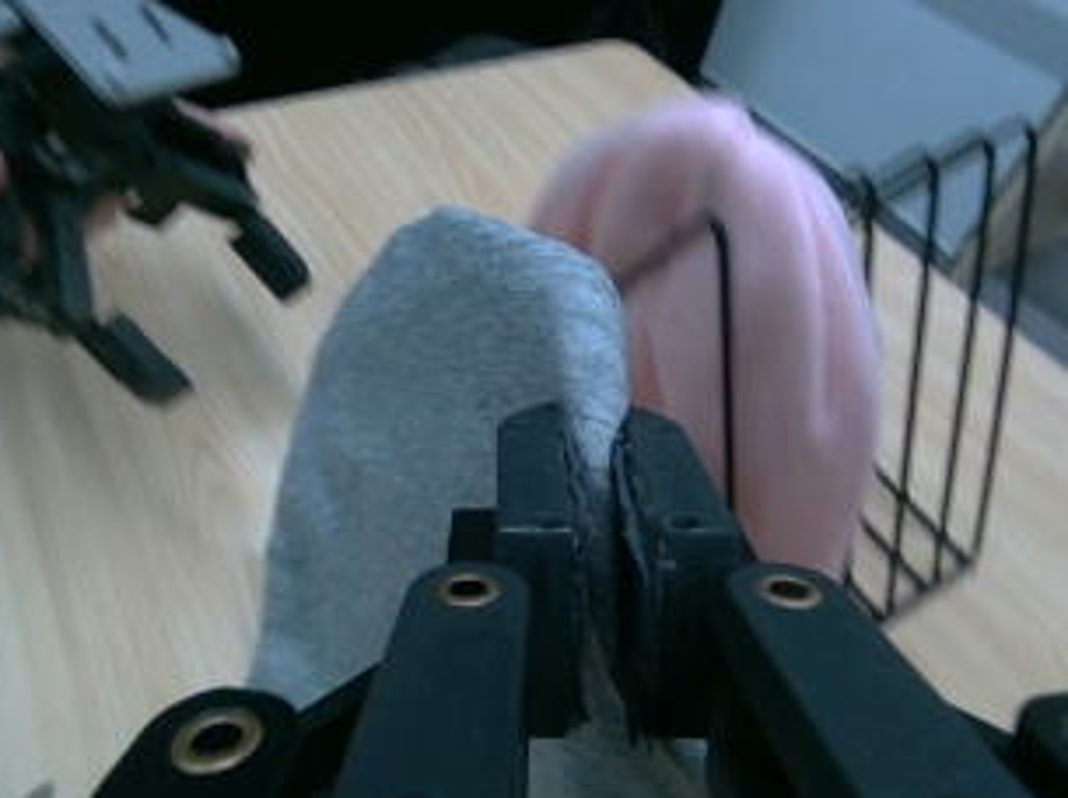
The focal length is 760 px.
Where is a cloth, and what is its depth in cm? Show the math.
Position in the image: (677, 166)
Endpoints: (628, 119), (856, 513)
Size in pixels = √((856 - 628)² + (513 - 119)²) = 455 px
Physical size ≈ 13.9 cm
Distance from the camera = focal length × physical size / size in pixels = 760 × 13.9 / 455 = 23.2 cm
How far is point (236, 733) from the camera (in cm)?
5.8
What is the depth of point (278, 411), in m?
0.377
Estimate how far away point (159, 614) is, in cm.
30.5
